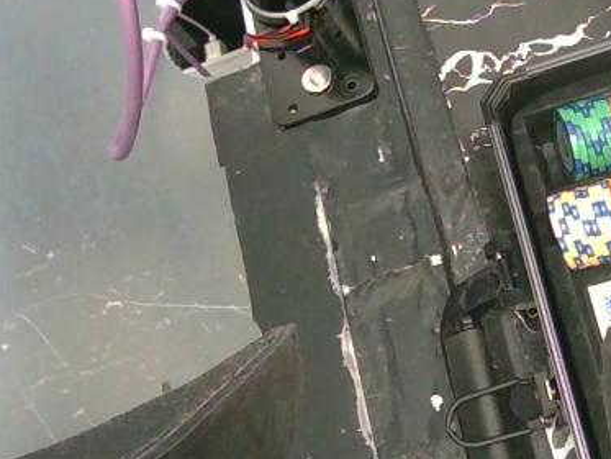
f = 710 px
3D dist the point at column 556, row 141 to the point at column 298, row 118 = 17 cm.
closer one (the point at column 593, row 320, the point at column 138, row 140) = The point at column 593, row 320.
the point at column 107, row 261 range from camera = 49 cm.
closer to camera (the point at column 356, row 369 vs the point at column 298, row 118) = The point at column 356, row 369.
